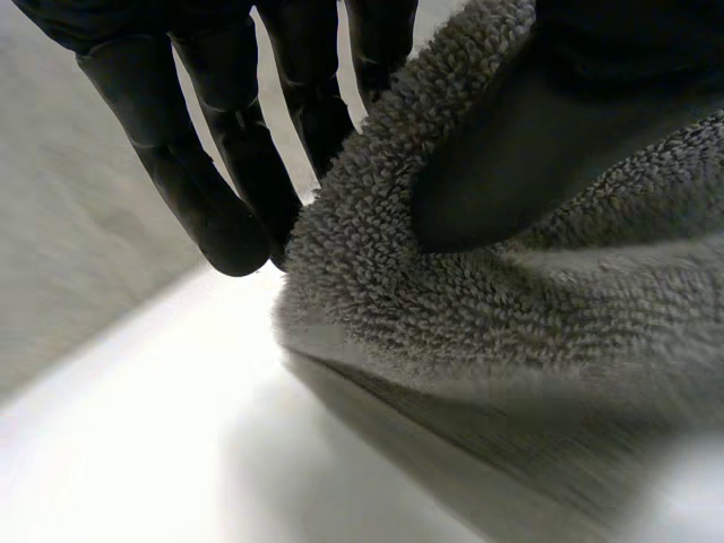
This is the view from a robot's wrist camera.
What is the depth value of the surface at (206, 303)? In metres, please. I'd say 0.472 m.
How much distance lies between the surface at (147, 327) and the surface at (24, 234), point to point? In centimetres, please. I get 17.0 cm.
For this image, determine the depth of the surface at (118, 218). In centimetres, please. Roughly 54.0 cm.
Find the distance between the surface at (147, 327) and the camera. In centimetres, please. It's 48.4 cm away.
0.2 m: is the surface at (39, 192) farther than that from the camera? Yes
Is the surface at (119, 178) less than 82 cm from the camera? Yes
